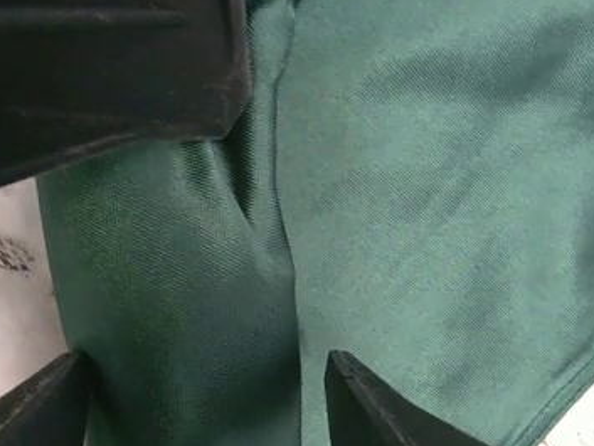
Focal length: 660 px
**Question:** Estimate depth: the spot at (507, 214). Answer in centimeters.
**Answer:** Close to 17.6 cm.

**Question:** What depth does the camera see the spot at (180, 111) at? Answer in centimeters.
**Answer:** 11.9 cm from the camera.

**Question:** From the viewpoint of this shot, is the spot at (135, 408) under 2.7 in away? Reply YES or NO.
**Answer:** NO

